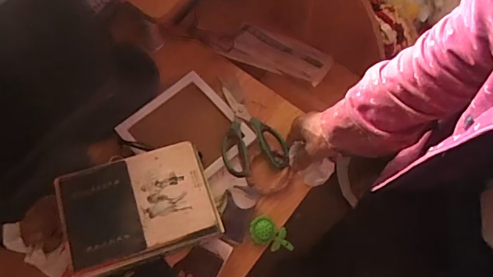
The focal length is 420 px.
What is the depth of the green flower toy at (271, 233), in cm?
68.6
